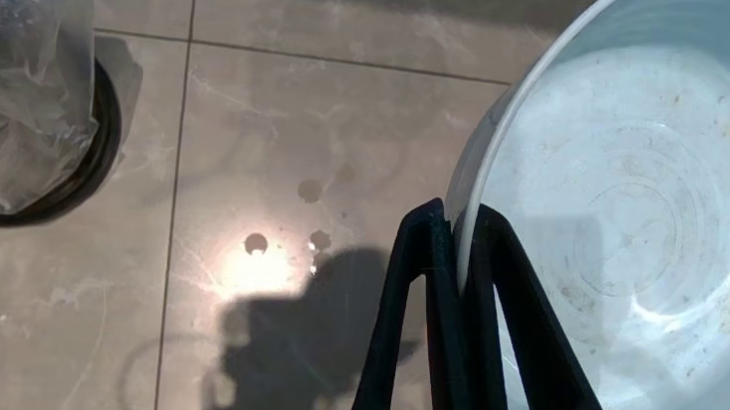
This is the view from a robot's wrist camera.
The range from the camera to the point at (310, 8) is thirty inches.
The range from the camera to the point at (182, 220) is twenty-eight inches.
Looking through the camera, the point at (270, 272) is about twenty-nine inches away.
A string stretched from the point at (327, 50) to the point at (306, 378) would measure fifteen inches.
